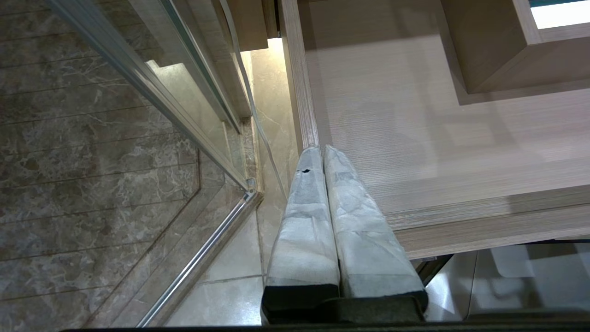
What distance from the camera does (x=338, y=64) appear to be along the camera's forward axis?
1.511 feet

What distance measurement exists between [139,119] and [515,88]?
74.8 cm

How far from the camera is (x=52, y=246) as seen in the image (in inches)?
25.36

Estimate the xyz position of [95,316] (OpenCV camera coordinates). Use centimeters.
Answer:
(-40.1, 28.9, 60.8)

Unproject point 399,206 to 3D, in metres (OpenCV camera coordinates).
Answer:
(0.145, 0.047, 0.414)

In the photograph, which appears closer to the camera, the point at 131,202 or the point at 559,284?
the point at 559,284

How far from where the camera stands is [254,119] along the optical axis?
2.309 feet

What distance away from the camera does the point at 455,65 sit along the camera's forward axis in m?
0.456

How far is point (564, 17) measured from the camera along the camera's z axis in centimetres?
51.0

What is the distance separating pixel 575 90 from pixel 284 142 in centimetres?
52.1

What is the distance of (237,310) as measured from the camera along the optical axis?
622 millimetres

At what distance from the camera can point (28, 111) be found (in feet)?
2.393

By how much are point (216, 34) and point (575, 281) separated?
1.933ft

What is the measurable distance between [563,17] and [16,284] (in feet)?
3.786

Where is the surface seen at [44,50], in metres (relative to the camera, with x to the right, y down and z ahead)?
(-0.642, -0.318, 0.773)

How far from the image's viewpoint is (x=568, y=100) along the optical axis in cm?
44.8

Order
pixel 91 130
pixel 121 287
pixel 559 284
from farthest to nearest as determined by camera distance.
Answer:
pixel 91 130
pixel 121 287
pixel 559 284

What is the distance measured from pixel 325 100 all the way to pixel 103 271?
57.3 cm

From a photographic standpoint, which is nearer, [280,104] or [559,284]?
[559,284]

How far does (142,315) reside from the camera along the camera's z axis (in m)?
0.600

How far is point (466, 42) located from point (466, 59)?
0.024 metres

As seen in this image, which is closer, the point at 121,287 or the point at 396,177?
the point at 396,177

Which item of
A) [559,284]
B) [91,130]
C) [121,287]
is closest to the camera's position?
[559,284]
